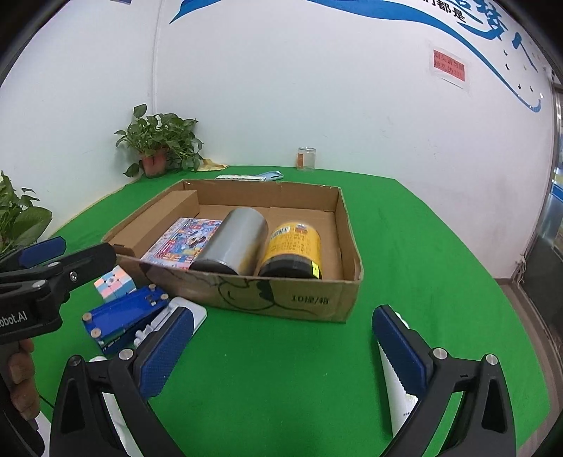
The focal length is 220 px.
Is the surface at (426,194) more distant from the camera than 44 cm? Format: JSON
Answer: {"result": true}
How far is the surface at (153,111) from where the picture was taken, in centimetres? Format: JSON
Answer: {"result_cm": 98.4}
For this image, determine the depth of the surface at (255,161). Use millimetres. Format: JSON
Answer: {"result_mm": 1144}
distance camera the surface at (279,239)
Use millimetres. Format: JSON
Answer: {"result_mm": 335}
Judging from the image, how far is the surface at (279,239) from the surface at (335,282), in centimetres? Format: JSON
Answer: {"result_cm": 11.1}
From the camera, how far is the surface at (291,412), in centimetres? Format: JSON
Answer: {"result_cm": 19.8}
